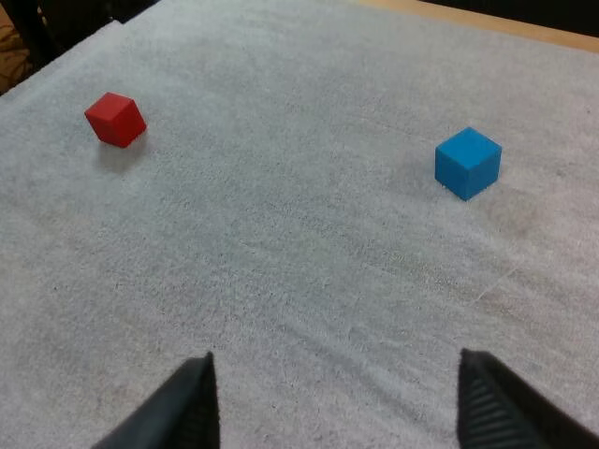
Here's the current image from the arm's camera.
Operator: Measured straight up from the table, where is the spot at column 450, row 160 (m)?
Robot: Approximately 0.035 m
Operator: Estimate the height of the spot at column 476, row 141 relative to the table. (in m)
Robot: Approximately 0.038 m
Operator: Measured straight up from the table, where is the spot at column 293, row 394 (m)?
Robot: Approximately 0.000 m
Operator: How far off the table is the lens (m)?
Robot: Approximately 0.387 m
